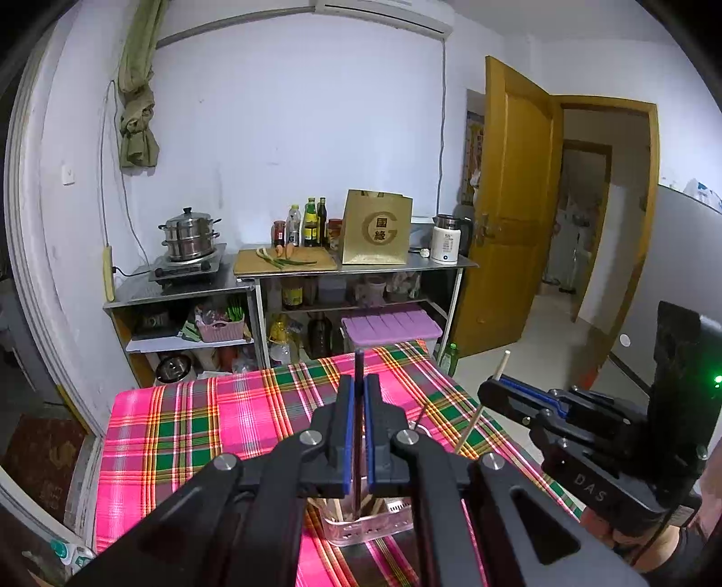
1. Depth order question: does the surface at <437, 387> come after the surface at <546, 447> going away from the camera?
Yes.
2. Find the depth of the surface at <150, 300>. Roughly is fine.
920mm.
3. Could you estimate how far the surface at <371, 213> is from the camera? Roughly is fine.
1106mm.
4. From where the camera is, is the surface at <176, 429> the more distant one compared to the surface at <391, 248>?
No.
